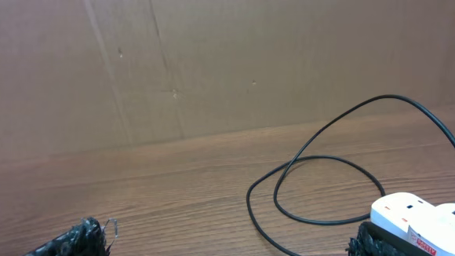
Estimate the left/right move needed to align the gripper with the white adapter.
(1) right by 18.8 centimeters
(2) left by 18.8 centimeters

(1)

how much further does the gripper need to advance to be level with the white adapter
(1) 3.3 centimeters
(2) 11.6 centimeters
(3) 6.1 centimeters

(2)

